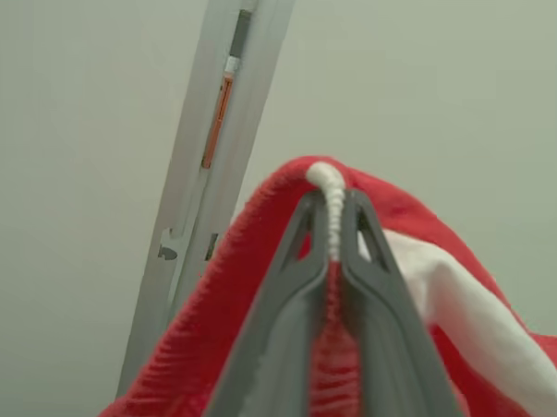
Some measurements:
Point (117,357) is how far from the camera?
=> Approximately 53.2 cm.
in the picture how much farther away point (538,11) is than point (80,9)
=> Point (538,11) is 16.0 cm farther back.
Estimate depth: point (132,238).
=> 48.1 cm from the camera.
What depth would a depth sensor at the camera report for point (42,140)?
=> It's 41.5 cm away.
How far from point (80,9) is point (538,11)?
=> The distance is about 54.1 cm.
